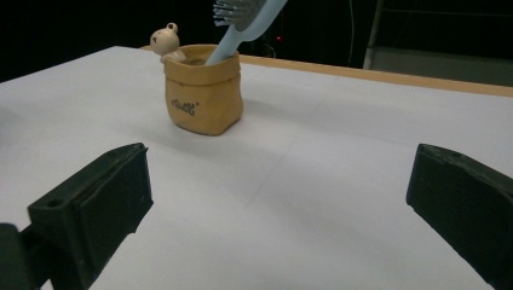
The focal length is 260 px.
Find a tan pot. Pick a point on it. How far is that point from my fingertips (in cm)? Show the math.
Where the fingertips would meet: at (276, 160), depth ~ 11.2 cm
Tan pot: at (203, 99), depth ~ 25.5 cm
Forward = object depth - fingertip depth = 25.5 - 11.2 = 14.3 cm
Right of the fingertips ~ -5.9 cm
Down from the fingertips ~ -5.0 cm
Distance = sqrt(forward**2 + right**2 + down**2) = sqrt(14.3**2 + (-5.9)**2 + (-5.0)**2) = 16.3 cm
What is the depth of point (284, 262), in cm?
16.2
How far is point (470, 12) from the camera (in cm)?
129.1
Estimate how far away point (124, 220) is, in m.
0.075
